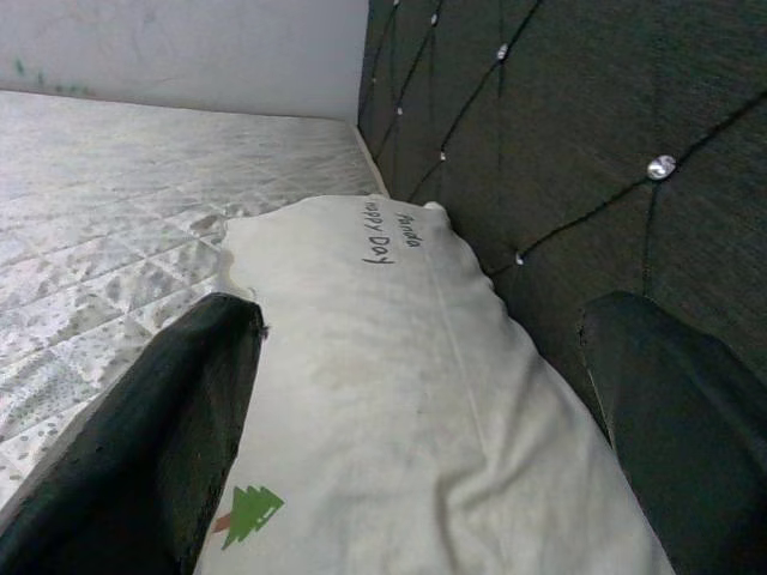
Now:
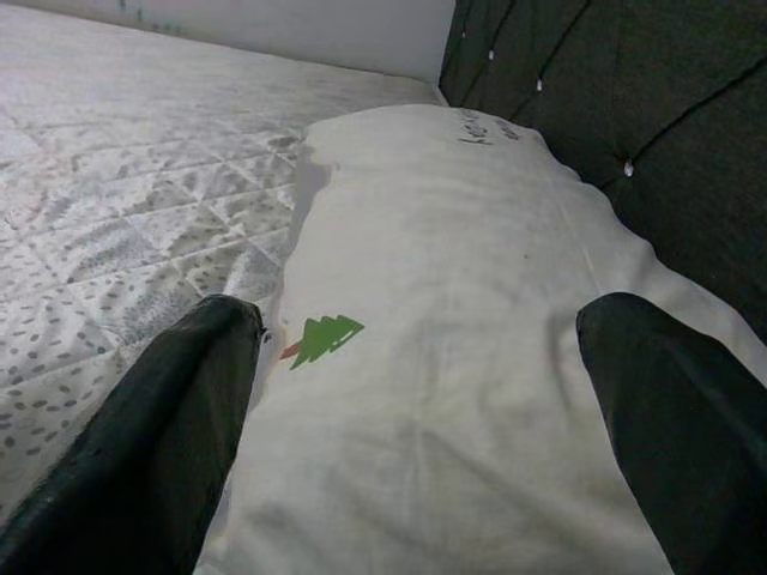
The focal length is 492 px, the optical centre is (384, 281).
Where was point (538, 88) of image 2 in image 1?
[442, 157]
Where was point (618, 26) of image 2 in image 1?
[497, 129]
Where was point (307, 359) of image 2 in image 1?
[236, 539]
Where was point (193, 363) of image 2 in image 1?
on the gripper
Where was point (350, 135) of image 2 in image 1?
[265, 249]
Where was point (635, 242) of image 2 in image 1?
[516, 364]
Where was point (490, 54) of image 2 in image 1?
[399, 110]
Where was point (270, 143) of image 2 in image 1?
[192, 226]
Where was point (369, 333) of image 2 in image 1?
[288, 509]
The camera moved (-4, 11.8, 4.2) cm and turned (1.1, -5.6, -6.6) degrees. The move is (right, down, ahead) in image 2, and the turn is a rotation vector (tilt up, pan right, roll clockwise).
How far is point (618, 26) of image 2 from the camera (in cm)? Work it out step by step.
Match in image 1: (497, 129)
Lens distortion: small
With the camera's turn undone = (497, 129) rotated by (-1.1, 5.6, 6.6) degrees = (565, 152)
Parallax in y = 152 - 26 = 126 px
Pixels from centre = 152 - 281 = -129 px
Depth = (focal length · move down - pixels from centre · move ahead) / parallax = (492 · 11.8 - (-129) · 4.2) / 126 = (5805.6 - (-541.8)) / 126 = 6347.4 / 126 = 50.4 cm
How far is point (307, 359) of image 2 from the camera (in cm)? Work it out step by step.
Match in image 1: (236, 539)
Lens distortion: small
With the camera's turn undone = (236, 539) rotated by (-1.1, 5.6, 6.6) degrees = (257, 528)
Parallax in y = 528 - 359 = 169 px
Pixels from centre = 528 - 281 = 247 px
Depth = (focal length · move down - pixels from centre · move ahead) / parallax = (492 · 11.8 - 247 · 4.2) / 169 = (5805.6 - 1037.4) / 169 = 4768.2 / 169 = 28.2 cm
